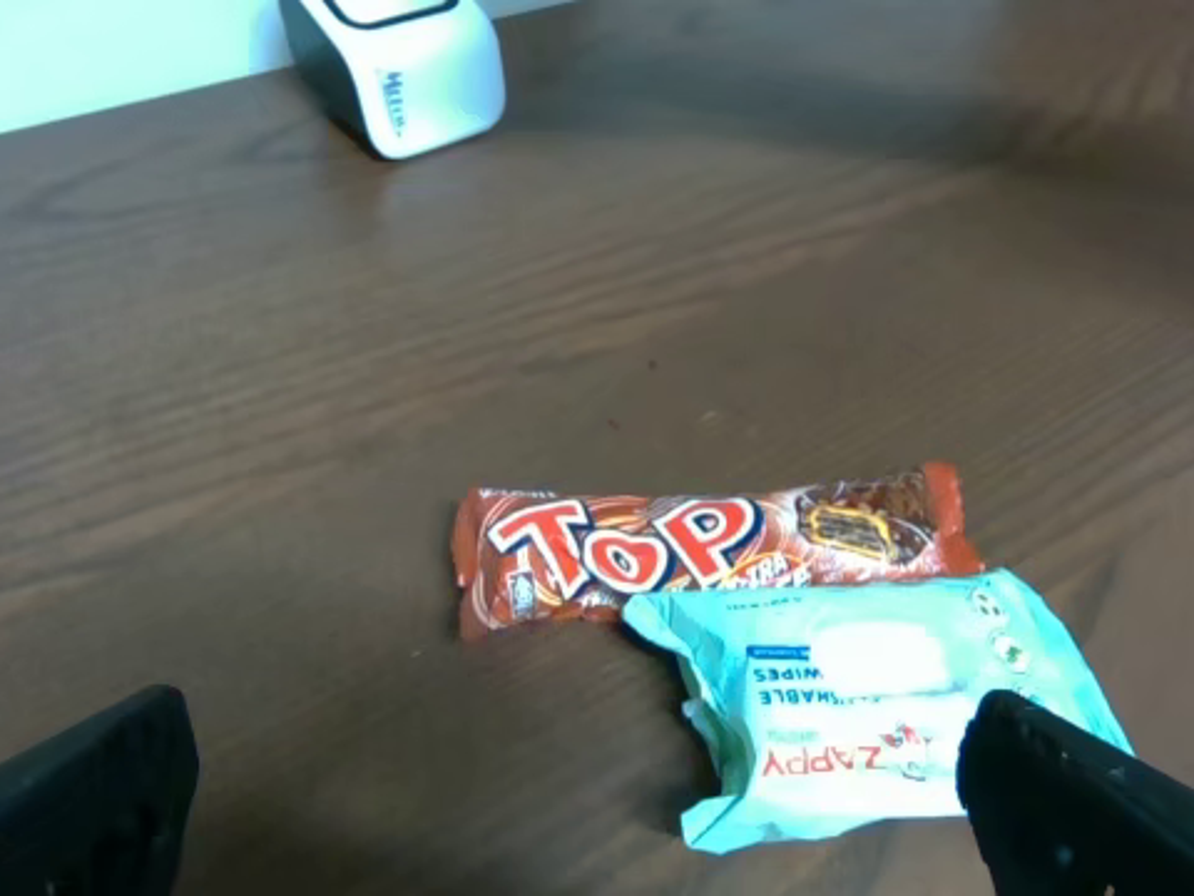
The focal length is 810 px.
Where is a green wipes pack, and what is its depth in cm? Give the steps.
Location: (842, 675)
Edges: (693, 721), (1082, 663)
Apparent size = sqrt((1082 - 693)^2 + (721 - 663)^2) = 393 px
True size ≈ 10.8 cm
Distance from the camera = focal length * true size / apparent size = 810 * 10.8 / 393 = 22.3 cm
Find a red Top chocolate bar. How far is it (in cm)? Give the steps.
Location: (553, 556)
Edges: (455, 565), (959, 502)
Apparent size = sqrt((959 - 455)^2 + (565 - 502)^2) = 508 px
True size ≈ 17.1 cm
Distance from the camera = focal length * true size / apparent size = 810 * 17.1 / 508 = 27.3 cm
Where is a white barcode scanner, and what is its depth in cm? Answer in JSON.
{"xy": [399, 58], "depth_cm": 41.2}
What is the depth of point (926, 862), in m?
0.21
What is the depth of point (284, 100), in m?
0.49
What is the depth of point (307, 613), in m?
0.26
